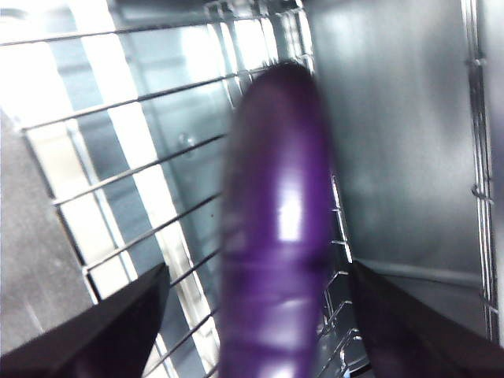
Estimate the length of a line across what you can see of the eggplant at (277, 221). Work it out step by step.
Actual size ≈ 3.7 cm
Endpoints: (222, 220), (330, 222)
Size in the image = √((330 - 222)² + (222 - 220)²) = 108 px
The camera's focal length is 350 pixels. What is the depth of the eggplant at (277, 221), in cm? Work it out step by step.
Depth = focal length · actual size / size in the image = 350 · 3.7 / 108 = 12.0 cm
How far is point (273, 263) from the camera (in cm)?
11.6
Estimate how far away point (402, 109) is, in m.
0.23
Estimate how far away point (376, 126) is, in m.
0.25
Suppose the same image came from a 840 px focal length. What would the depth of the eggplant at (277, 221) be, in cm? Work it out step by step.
Depth = focal length · actual size / size in the image = 840 · 3.7 / 108 = 28.8 cm
